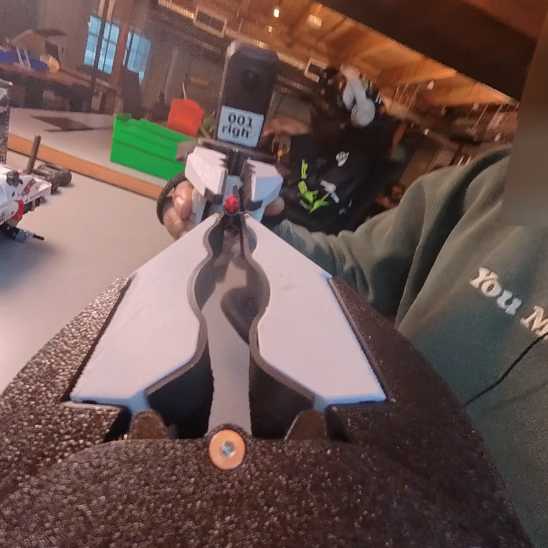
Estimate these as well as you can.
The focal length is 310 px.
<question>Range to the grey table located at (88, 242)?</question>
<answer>around 39.6 cm</answer>
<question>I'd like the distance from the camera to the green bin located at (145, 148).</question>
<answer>around 67.4 cm</answer>
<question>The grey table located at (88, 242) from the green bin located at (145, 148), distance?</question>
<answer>around 37.5 cm</answer>
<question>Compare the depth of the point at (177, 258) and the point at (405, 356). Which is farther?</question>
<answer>the point at (177, 258)</answer>
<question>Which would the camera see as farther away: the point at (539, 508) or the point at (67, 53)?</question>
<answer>the point at (67, 53)</answer>
